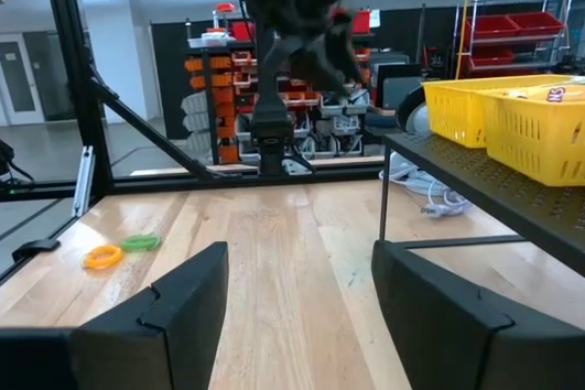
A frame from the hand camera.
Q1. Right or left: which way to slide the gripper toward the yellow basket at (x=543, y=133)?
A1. right

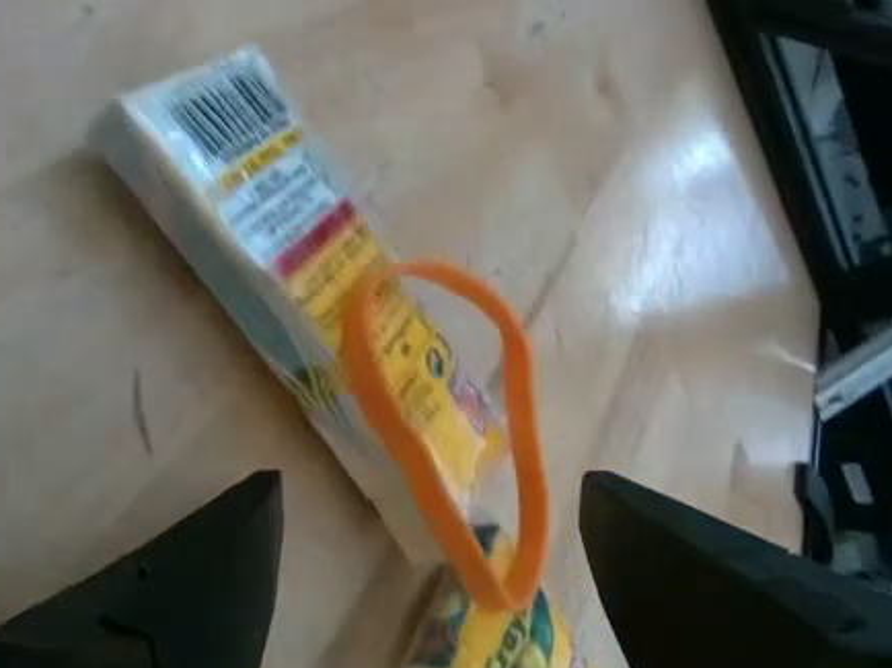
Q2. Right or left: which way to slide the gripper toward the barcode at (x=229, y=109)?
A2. left

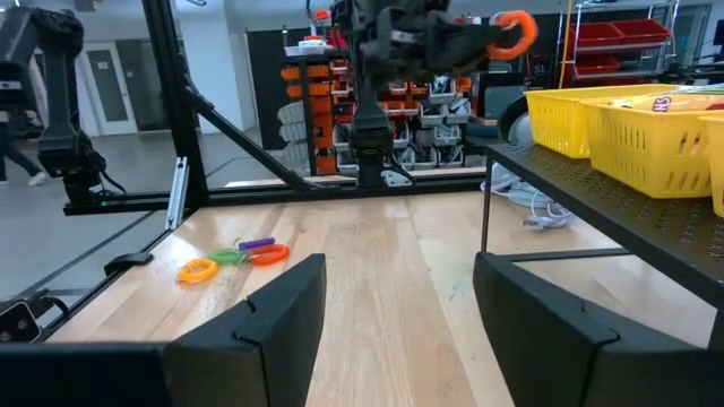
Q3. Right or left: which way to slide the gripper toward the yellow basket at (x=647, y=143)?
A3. right

